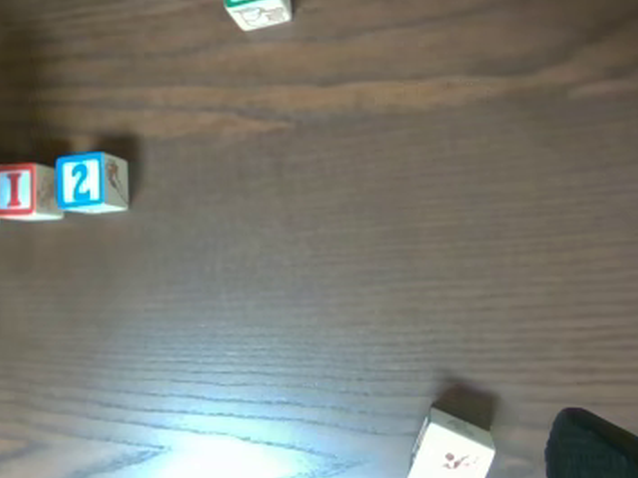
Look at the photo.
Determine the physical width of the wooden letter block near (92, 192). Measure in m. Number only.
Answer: 0.039
